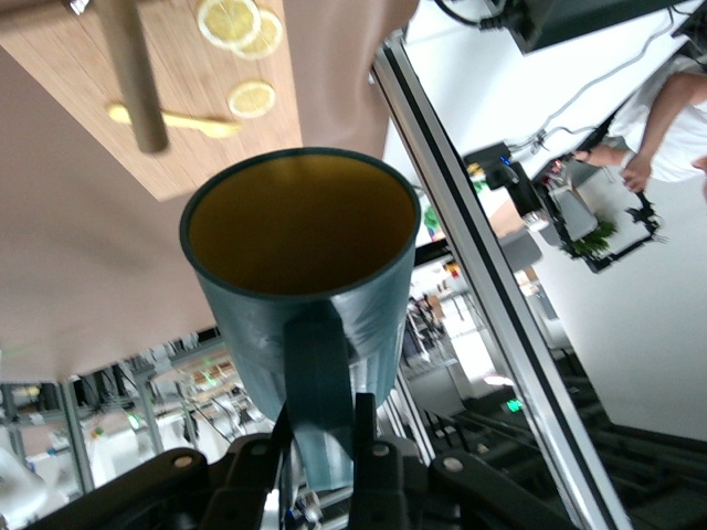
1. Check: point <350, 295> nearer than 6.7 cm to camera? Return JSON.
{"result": false}
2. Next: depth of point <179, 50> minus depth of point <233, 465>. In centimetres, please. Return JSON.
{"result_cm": 30.3}
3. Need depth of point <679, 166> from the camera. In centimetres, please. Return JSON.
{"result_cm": 158.3}
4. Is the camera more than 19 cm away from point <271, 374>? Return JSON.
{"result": false}
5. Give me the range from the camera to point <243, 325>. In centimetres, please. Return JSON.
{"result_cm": 13.0}
